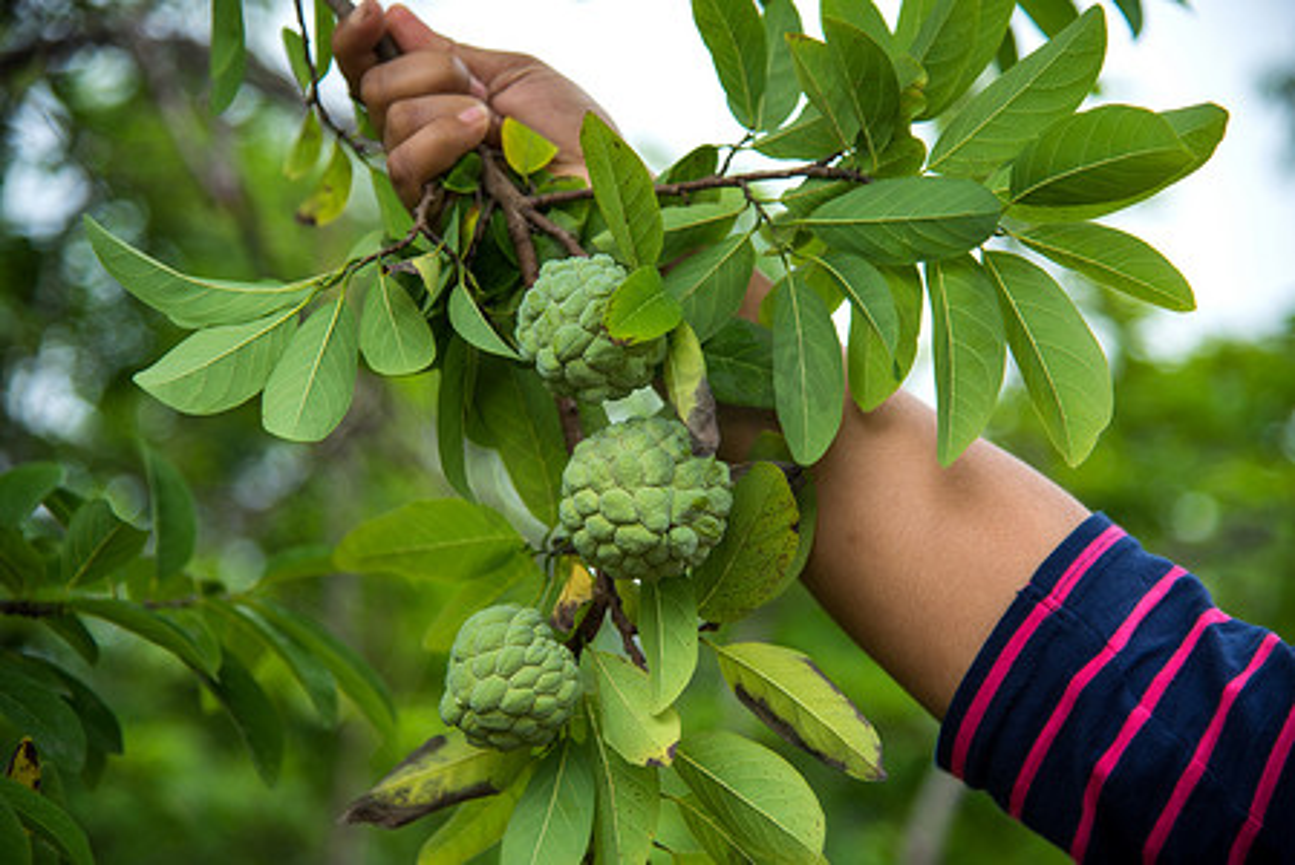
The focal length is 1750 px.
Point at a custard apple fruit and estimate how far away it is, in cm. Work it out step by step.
Pixel: (644, 500)
Edges: (563, 488), (728, 511)
Apparent size = √((728 − 563)² + (511 − 488)²) = 167 px
Real size ≈ 6.7 cm
Distance from the camera = focal length × real size ÷ apparent size = 1750 × 6.7 ÷ 167 = 70.2 cm
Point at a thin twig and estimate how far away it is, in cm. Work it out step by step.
Pixel: (716, 183)
Edges: (526, 200), (869, 177)
Apparent size = √((869 − 526)² + (200 − 177)²) = 344 px
Real size ≈ 15.3 cm
Distance from the camera = focal length × real size ÷ apparent size = 1750 × 15.3 ÷ 344 = 77.8 cm
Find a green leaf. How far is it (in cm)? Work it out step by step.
Pixel: (191, 289)
Edges: (99, 260), (304, 301)
Apparent size = √((304 − 99)² + (301 − 260)²) = 209 px
Real size ≈ 9.4 cm
Distance from the camera = focal length × real size ÷ apparent size = 1750 × 9.4 ÷ 209 = 78.7 cm
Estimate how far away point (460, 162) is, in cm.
88.9
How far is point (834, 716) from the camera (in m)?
0.734
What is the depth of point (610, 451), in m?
0.716
